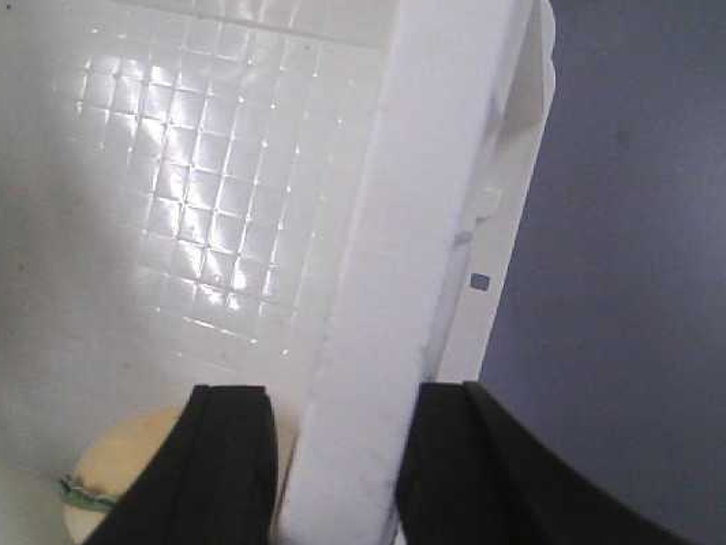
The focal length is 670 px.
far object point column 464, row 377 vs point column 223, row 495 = point column 464, row 377
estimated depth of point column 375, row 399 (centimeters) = 9
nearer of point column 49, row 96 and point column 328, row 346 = point column 328, row 346
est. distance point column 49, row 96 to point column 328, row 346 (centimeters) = 33
